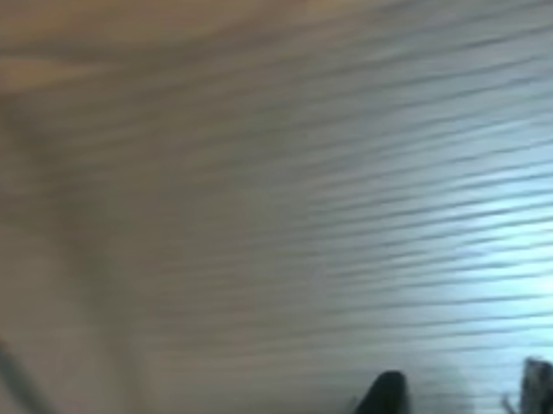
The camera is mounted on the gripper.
How far into the scene is the spot at pixel <350, 306>, counting from the camera? Roughly is fine. -> around 8 inches
what is distance of the spot at pixel <512, 17> to the camera
Roughly is fine. -> around 6 inches
What's the 3D distance the spot at pixel <512, 17> to the spot at pixel <350, 306>? Roughly is fine. -> around 4 inches
Could you figure out which of the spot at pixel <211, 68> and the spot at pixel <79, 250> is farther away? -> the spot at pixel <79, 250>
Distance of the spot at pixel <193, 209> from the lens? Roughly is fine. -> around 9 inches
distance camera the spot at pixel <1, 123>
Roughly is fine. -> around 10 inches
